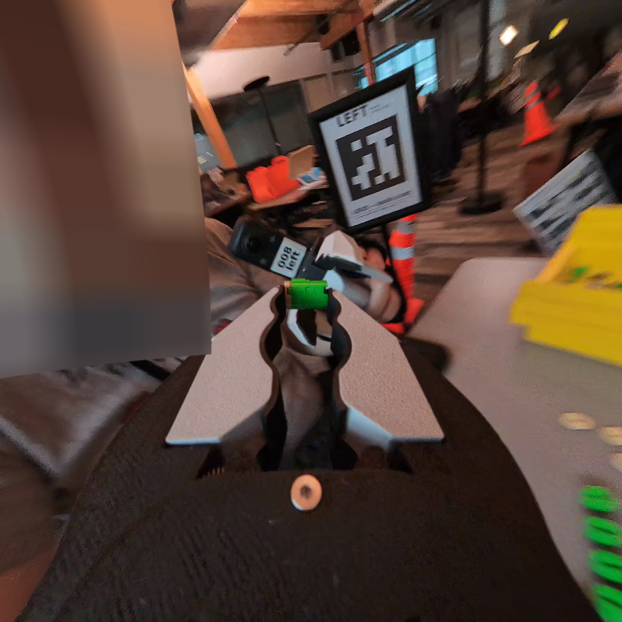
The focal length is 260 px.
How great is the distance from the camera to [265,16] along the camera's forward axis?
4923 millimetres

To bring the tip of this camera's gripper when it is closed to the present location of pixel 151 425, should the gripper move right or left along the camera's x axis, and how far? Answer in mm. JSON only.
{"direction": "left", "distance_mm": 39}

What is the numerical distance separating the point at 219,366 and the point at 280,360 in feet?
1.13

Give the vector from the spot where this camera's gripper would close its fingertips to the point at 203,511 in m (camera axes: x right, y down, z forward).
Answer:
(-0.018, 0.050, -0.105)

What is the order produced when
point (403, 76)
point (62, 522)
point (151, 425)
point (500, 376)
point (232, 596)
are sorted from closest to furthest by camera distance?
point (232, 596) → point (151, 425) → point (62, 522) → point (500, 376) → point (403, 76)

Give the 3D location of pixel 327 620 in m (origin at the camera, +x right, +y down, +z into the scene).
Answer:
(0.002, 0.044, 0.037)

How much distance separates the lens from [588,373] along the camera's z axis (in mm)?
294

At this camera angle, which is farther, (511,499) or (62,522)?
(62,522)

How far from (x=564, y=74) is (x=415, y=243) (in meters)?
1.24

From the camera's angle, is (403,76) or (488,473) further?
(403,76)

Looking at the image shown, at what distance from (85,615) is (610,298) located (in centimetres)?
39.3

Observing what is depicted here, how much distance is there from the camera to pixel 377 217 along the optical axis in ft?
2.42

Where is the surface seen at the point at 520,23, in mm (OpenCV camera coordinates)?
(3914, -5388, 4885)

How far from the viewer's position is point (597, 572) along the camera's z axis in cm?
18.3

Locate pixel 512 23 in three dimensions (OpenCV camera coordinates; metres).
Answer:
(3.797, -5.411, 4.905)

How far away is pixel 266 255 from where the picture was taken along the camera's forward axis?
28.2cm

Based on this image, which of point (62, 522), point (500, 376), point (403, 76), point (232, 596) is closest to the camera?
point (232, 596)

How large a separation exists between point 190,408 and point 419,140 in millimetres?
768

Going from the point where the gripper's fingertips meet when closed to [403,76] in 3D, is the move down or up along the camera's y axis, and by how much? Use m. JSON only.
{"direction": "up", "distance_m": 0.492}

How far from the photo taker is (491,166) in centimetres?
345.9

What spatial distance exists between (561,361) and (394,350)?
357 millimetres

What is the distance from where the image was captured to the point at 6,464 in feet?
0.73

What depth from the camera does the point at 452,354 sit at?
1.233 feet

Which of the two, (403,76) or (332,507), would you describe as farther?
(403,76)

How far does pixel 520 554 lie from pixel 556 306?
0.35 m

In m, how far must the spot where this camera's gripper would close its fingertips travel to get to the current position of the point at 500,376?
0.31

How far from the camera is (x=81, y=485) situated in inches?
10.05
